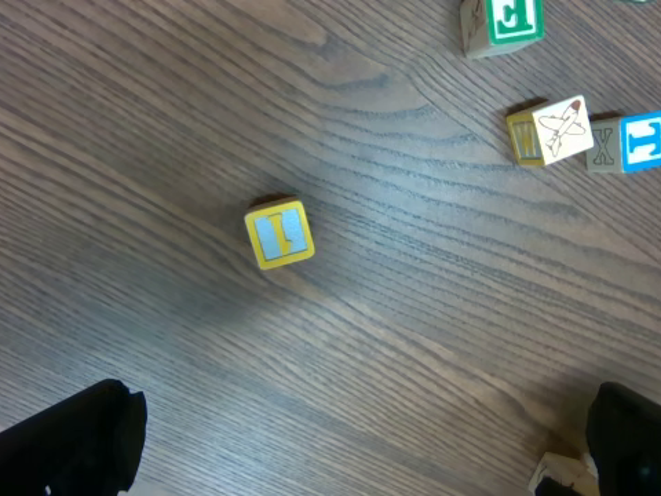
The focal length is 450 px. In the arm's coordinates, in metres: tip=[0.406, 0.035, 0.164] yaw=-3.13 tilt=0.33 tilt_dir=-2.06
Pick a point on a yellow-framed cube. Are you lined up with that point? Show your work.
Yellow-framed cube: at (280, 236)
Spot straight below the gripper: (301, 259)
Offset right in the image ≈ -0.013 m
Offset up in the image ≈ 0.018 m
Image right, in the arm's axes = (cos(yaw), sin(yaw)) = (cos(-3.13), sin(-3.13)) = (-1.000, -0.012)
Image up, in the arm's axes = (-sin(yaw), cos(yaw)) = (0.012, -1.000)
Move = offset right × image right + offset up × image up = -0.013 × (-1.000, -0.012) + 0.018 × (0.012, -1.000) = (0.013, -0.018) m
Goal = tip + move = (0.406, 0.035) + (0.013, -0.018) = (0.419, 0.017) m
Length of the move = √(0.013² + (-0.018)²) = 0.022 m
Lined up (within 0.02 m)? 0.022 ≥ 0.02, so no
